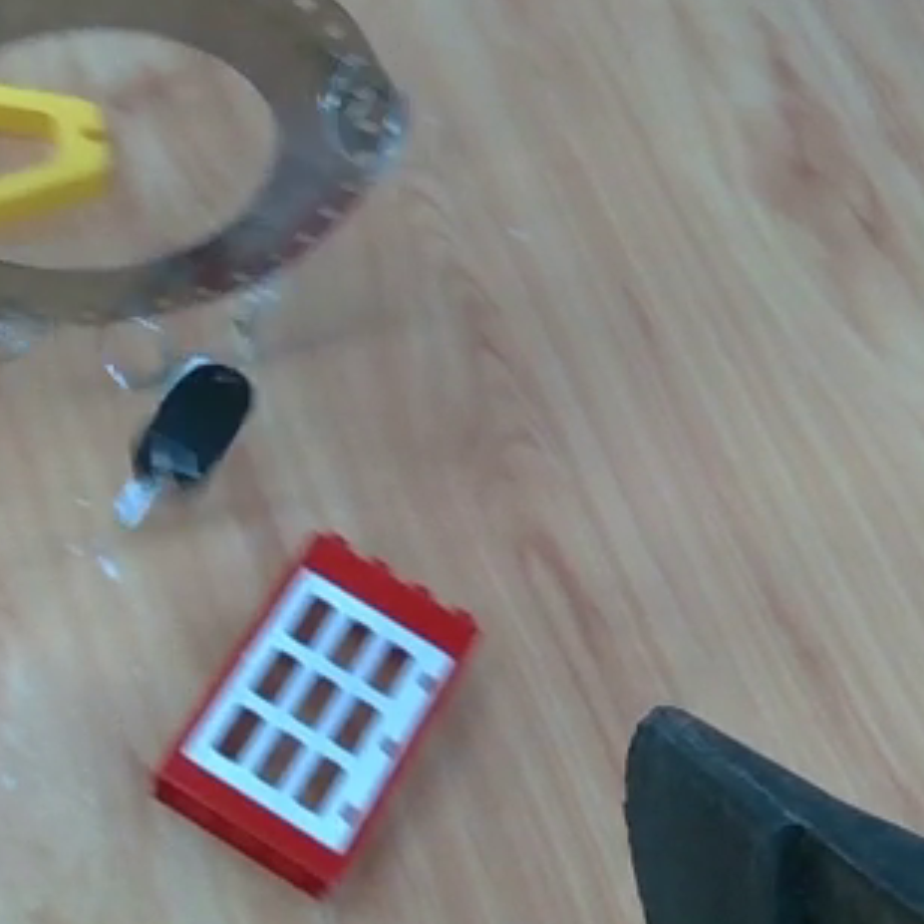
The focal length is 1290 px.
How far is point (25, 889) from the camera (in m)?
0.392
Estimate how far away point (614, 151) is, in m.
0.544
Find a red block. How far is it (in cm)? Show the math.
Pixel: (285, 761)
Edge pixels: (236, 845), (401, 581)
Span in pixels = sqrt((401 - 236)**2 + (845 - 581)**2) = 311 px
True span ~ 9.9 cm
Distance from the camera = focal length * true span / span in pixels = 1290 * 9.9 / 311 = 41.1 cm
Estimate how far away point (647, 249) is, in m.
0.526
